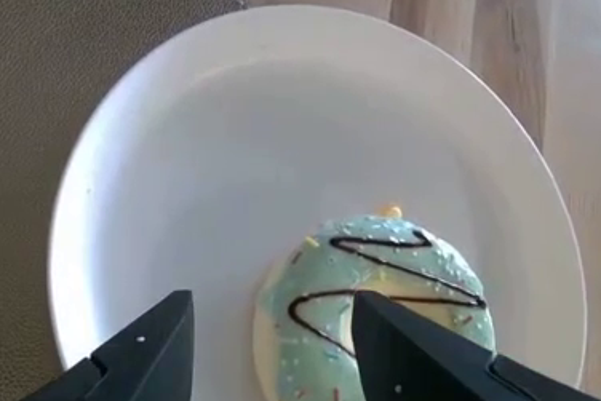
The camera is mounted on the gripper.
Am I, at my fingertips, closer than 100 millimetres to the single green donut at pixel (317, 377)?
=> yes
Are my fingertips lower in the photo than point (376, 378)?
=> no
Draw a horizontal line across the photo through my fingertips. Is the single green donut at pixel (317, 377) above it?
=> no
